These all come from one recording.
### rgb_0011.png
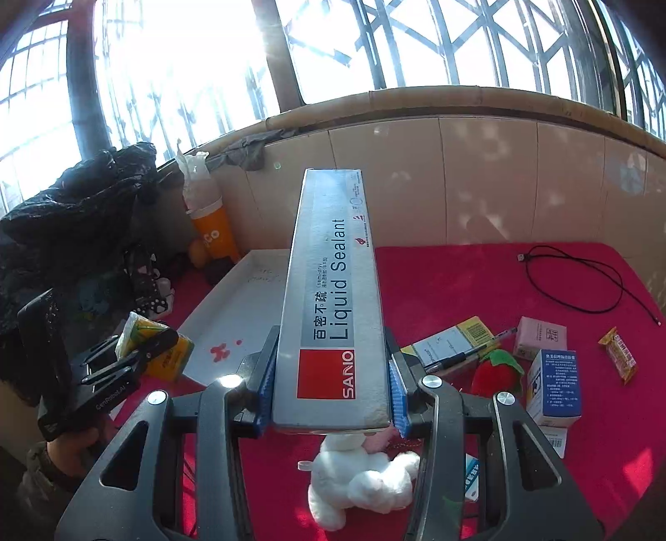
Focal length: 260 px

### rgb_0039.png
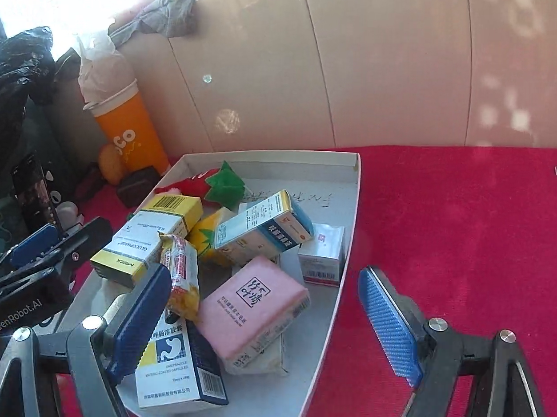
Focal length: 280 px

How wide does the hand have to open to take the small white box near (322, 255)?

About 3.3 cm across.

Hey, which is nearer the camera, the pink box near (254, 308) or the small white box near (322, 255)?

Going with the pink box.

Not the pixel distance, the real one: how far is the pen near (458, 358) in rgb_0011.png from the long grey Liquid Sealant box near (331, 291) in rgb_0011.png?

Around 21.2 cm.

